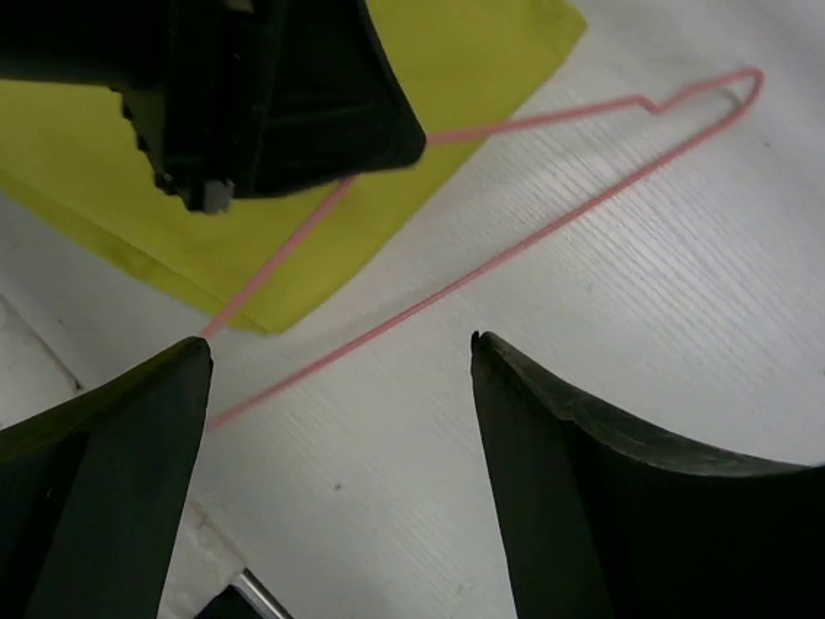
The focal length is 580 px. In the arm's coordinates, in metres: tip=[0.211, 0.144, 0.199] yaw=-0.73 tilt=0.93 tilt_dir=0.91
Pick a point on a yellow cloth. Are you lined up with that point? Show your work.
Yellow cloth: at (476, 31)
Where the gripper would land, going straight down: (384, 323)
Gap right in the image ≈ 0.054 m
Gap up in the image ≈ 0.154 m
Image right, in the arm's axes = (cos(yaw), sin(yaw)) = (cos(-0.73), sin(-0.73)) = (0.745, -0.667)
Image up, in the arm's axes = (-sin(yaw), cos(yaw)) = (0.667, 0.745)
Move = gap right × image right + gap up × image up = 0.054 × (0.745, -0.667) + 0.154 × (0.667, 0.745) = (0.143, 0.079) m
Target = tip + move = (0.211, 0.144) + (0.143, 0.079) = (0.354, 0.223) m
Length of the move = √(0.143² + 0.079²) = 0.163 m
Lined up (within 0.02 m)? 0.163 ≥ 0.02, so no
